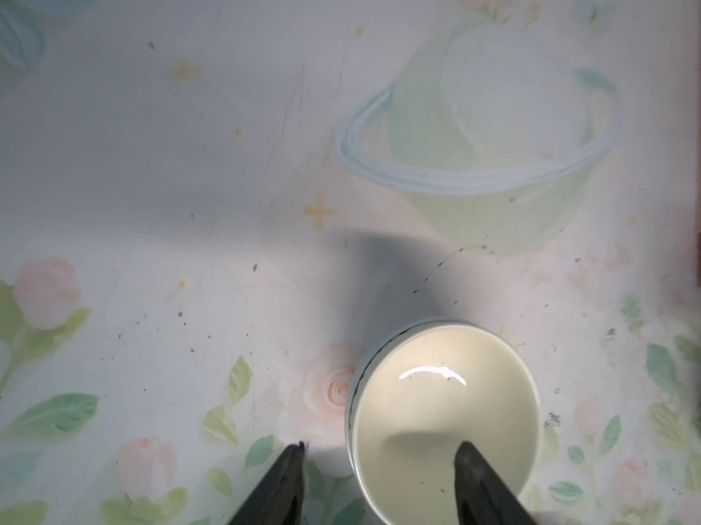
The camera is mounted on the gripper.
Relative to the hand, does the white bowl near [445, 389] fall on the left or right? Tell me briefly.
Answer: Right, I think.
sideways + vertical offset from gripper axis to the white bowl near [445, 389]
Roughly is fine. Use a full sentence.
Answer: The gripper should go 5 cm to the right and 9 cm down.
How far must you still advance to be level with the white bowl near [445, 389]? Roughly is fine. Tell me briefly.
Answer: About 11 cm along the axis.
